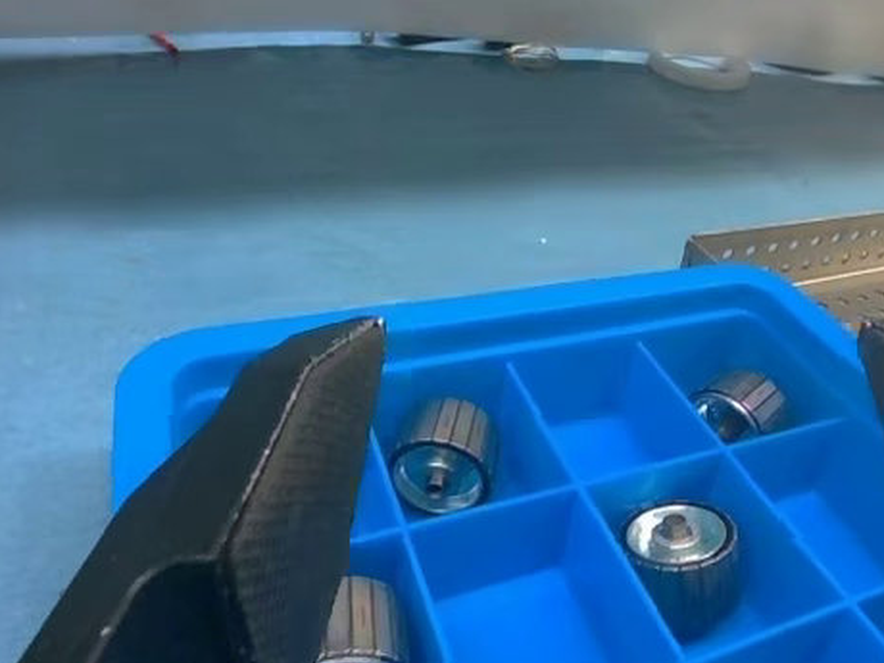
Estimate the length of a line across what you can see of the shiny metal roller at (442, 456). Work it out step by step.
True size ≈ 3.2 cm
Endpoints: (391, 456), (496, 456)
Size in pixels = 496 - 391 = 105 px
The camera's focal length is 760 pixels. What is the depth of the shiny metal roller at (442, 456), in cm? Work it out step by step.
Distance from the camera = focal length * true size / size in pixels = 760 * 3.2 / 105 = 23.2 cm
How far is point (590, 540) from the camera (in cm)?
21.2
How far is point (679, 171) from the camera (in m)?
0.51
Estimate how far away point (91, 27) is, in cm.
50.4
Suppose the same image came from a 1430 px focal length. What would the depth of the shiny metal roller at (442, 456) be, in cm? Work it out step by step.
Distance from the camera = focal length * true size / size in pixels = 1430 * 3.2 / 105 = 43.6 cm
